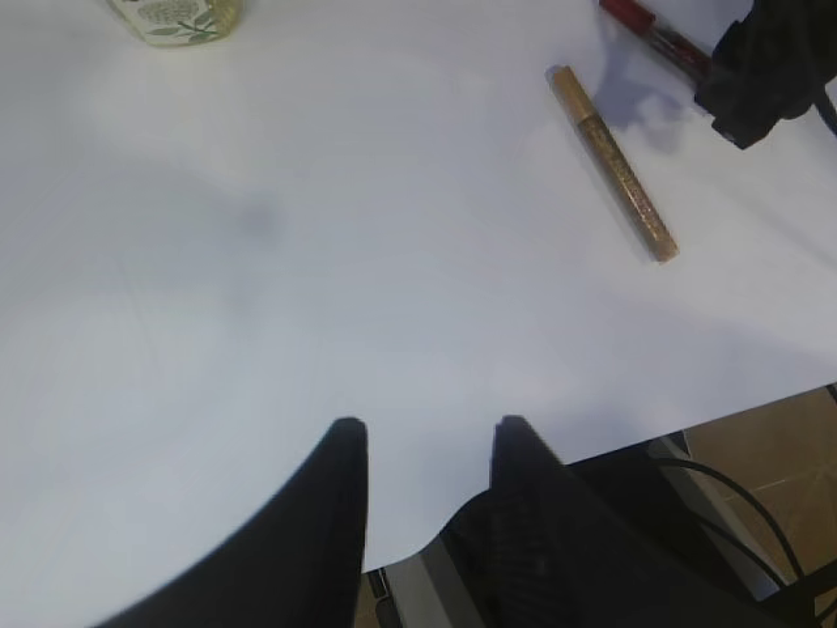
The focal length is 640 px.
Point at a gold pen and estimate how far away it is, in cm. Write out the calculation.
Position in the image: (580, 107)
Edge pixels: (558, 71), (669, 259)
Span in pixels = √((669 - 558)² + (259 - 71)²) = 218 px
Actual span ≈ 12.8 cm
Depth = focal length · actual span / span in pixels = 640 · 12.8 / 218 = 37.6 cm
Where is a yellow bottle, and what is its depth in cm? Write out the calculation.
Position in the image: (164, 22)
Edge pixels: (128, 22), (237, 22)
Span in pixels = 237 - 128 = 109 px
Actual span ≈ 5.8 cm
Depth = focal length · actual span / span in pixels = 640 · 5.8 / 109 = 34.1 cm
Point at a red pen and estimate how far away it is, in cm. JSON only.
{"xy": [693, 62], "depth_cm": 38.4}
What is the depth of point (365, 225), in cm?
37.3
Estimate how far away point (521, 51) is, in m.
0.38
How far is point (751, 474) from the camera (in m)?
1.13
